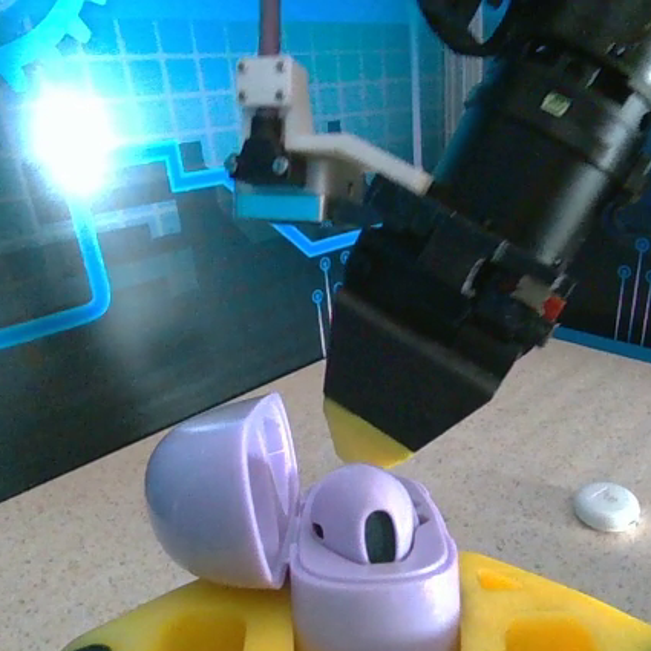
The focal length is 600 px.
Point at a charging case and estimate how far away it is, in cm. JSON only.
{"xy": [374, 613], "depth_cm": 6.6}
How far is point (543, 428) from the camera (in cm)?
61.8
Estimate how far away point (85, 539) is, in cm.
50.2
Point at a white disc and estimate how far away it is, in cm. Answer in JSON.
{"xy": [605, 506], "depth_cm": 47.2}
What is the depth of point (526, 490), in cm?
52.6
